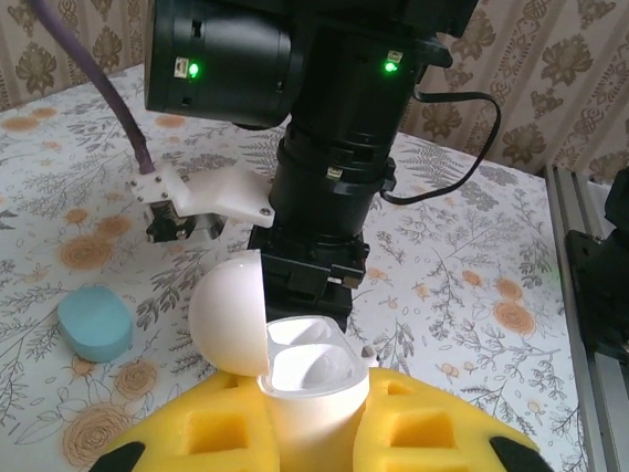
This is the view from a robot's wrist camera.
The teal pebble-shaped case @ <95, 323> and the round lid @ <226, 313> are 26.8 cm apart.
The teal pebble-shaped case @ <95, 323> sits 29.6 cm from the camera.
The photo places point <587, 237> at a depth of 53.7 cm.
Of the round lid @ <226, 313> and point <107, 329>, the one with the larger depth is point <107, 329>.
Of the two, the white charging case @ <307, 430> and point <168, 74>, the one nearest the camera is the white charging case @ <307, 430>.
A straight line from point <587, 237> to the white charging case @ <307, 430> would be 57.8 cm long.
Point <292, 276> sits 21.6 cm from the camera.
